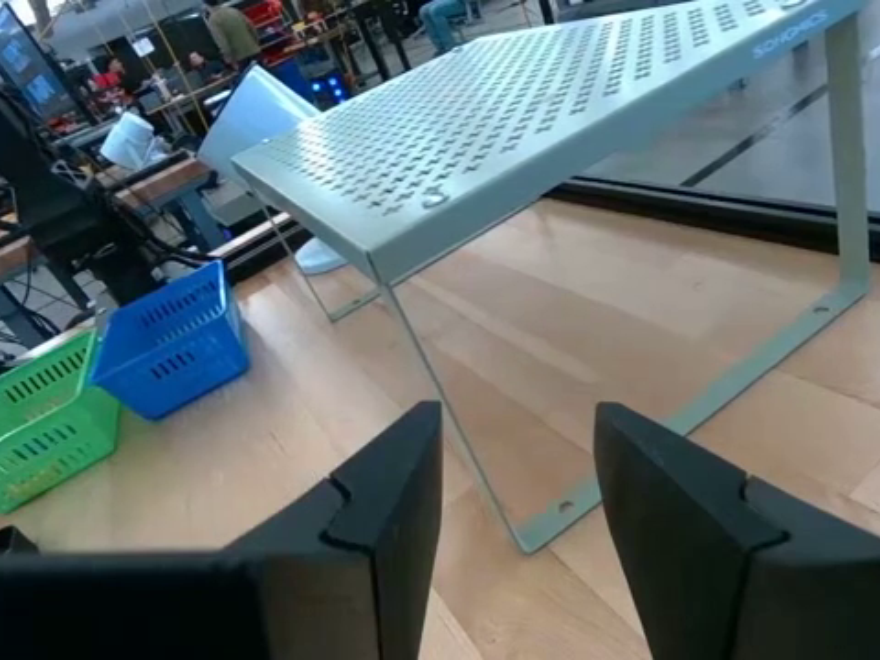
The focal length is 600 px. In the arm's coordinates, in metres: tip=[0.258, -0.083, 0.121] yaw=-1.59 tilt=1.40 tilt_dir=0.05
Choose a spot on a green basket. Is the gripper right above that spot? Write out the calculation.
Green basket: pixel (35, 429)
Going straight down, the gripper lands: below the picture
Error right in the picture ~ -0.372 m
Error up in the picture ~ 0.235 m
Picture right, in the arm's axes = (cos(yaw), sin(yaw)) = (cos(-1.59), sin(-1.59)) = (-0.019, -1.000)
Picture up, in the arm's axes = (-sin(yaw), cos(yaw)) = (1.000, -0.019)
Move = error right * picture right + error up * picture up = -0.372 * (-0.019, -1.000) + 0.235 * (1.000, -0.019) = (0.242, 0.368) m
New position = tip + move = (0.258, -0.083) + (0.242, 0.368) = (0.500, 0.285) m
Length of the move = sqrt(0.242**2 + 0.368**2) = 0.440 m
Lined up (within 0.02 m)? 0.440 >= 0.02, so no
